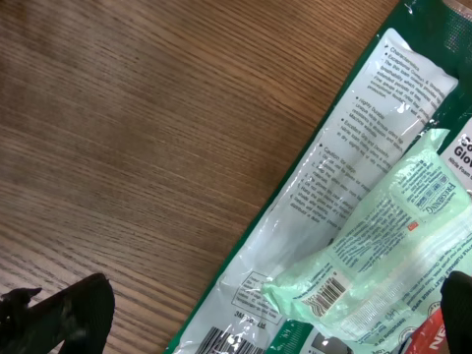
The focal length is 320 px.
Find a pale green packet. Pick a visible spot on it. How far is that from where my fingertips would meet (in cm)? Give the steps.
Where the fingertips would meet: at (276, 291), depth: about 9.5 cm
Pale green packet: at (360, 289), depth: about 16.3 cm
Forward = object depth - fingertip depth = 16.3 - 9.5 = 6.8 cm
Right of the fingertips: about 4.2 cm
Down from the fingertips: about 2.3 cm
Total distance = sqrt(forward^2 + right^2 + down^2) = sqrt(6.8^2 + 4.2^2 + 2.3^2) = 8.3 cm
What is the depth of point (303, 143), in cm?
19.2
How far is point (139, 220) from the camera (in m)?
0.182
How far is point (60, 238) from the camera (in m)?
0.177
